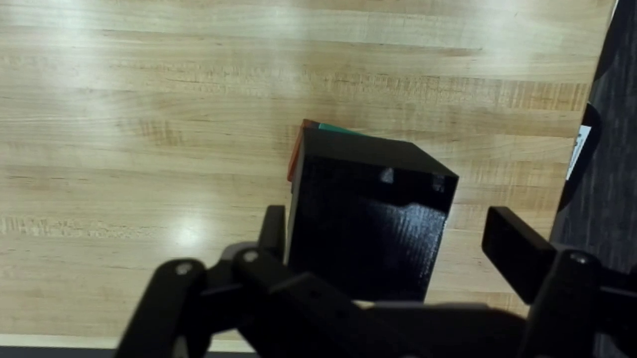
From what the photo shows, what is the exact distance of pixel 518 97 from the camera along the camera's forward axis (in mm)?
353

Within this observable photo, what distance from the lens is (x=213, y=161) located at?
1.206 ft

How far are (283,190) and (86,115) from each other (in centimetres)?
20.3

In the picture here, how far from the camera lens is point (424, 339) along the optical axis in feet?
0.27

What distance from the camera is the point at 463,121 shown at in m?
0.36

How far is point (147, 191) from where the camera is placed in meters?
0.38

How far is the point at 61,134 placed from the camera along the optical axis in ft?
1.17

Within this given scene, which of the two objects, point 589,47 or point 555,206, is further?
point 555,206

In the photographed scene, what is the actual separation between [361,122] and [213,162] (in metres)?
0.15

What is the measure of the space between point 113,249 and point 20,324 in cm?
16.1

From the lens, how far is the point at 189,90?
1.135ft

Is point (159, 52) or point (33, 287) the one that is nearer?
point (159, 52)

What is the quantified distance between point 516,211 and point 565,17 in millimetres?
191

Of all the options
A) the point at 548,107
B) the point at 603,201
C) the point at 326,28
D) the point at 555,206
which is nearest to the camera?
the point at 326,28

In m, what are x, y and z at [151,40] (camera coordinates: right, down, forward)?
(-0.152, -0.127, 0.332)

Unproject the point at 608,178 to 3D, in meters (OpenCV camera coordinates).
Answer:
(1.108, -0.002, 1.398)

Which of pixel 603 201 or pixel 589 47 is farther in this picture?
pixel 603 201

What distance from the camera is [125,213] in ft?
1.26

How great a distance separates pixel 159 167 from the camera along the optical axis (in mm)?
369

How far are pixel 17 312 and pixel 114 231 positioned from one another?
0.544ft

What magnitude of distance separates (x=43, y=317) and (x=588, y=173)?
1669 mm

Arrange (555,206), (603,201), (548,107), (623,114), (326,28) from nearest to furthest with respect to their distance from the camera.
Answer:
1. (326,28)
2. (548,107)
3. (555,206)
4. (623,114)
5. (603,201)

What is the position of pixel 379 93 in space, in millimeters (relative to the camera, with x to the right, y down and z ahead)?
(58, -82, 350)
